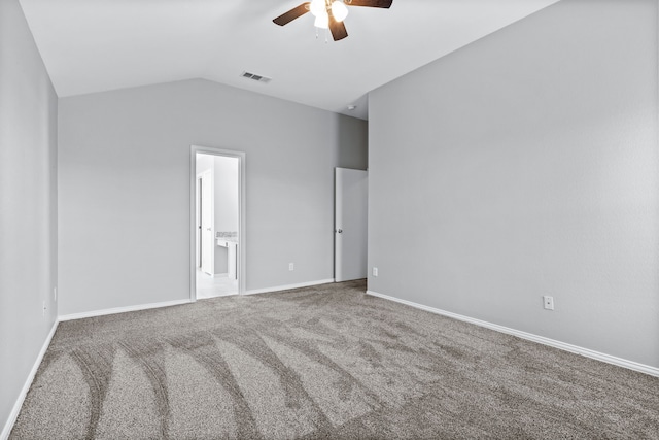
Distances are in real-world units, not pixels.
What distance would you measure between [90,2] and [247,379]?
2664 mm

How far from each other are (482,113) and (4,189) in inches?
145

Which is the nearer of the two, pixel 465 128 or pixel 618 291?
pixel 618 291

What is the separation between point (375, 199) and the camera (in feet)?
14.8

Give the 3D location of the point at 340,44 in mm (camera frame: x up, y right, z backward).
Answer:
(1768, 109, -3309)

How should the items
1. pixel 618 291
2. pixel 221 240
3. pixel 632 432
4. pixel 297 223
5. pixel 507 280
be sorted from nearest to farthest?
pixel 632 432 < pixel 618 291 < pixel 507 280 < pixel 297 223 < pixel 221 240

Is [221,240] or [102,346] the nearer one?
[102,346]

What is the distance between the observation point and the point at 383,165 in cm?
439

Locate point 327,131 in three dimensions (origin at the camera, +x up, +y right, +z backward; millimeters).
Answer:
(1456, -25, -5387)

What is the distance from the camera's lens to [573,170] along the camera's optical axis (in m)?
2.62

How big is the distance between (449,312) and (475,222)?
3.37ft

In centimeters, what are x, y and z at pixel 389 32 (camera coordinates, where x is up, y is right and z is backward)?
(178, 57, -310)

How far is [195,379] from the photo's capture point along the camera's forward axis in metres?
2.18

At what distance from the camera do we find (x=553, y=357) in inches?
99.8

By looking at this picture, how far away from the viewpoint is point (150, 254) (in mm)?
3934

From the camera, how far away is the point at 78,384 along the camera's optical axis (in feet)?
6.95

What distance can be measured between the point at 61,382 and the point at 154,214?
216 cm

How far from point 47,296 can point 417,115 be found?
413 cm

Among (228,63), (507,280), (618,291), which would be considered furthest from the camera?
(228,63)

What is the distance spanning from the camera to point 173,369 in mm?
2330

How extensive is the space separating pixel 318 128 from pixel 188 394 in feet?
13.8

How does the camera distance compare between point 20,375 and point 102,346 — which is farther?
point 102,346

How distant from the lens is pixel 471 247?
133 inches
